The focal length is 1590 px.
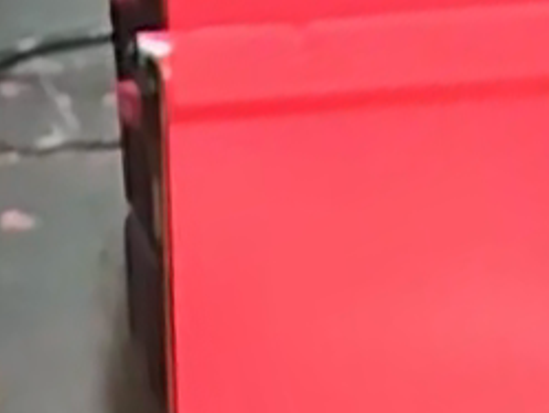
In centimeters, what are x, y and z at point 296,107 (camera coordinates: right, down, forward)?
(0.5, -2.4, 39.0)

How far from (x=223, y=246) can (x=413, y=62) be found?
0.067 meters

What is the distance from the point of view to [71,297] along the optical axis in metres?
0.573

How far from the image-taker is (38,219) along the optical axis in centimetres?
59.9

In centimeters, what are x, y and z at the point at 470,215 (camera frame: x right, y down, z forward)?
(5.1, 0.3, 42.8)

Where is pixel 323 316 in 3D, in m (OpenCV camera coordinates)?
(0.013, 0.031, 0.443)

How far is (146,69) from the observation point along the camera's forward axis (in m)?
0.410

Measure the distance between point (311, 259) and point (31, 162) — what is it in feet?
0.799

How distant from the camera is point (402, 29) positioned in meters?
0.389

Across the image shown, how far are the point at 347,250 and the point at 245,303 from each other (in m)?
0.030

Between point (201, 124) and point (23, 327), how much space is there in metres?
0.197

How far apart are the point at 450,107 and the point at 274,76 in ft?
0.147

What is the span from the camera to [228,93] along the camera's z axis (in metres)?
0.381

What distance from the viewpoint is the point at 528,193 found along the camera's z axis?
421mm

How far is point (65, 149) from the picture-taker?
0.646 m

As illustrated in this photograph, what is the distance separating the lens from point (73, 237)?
1.957 feet

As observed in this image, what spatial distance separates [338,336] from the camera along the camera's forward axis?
451mm
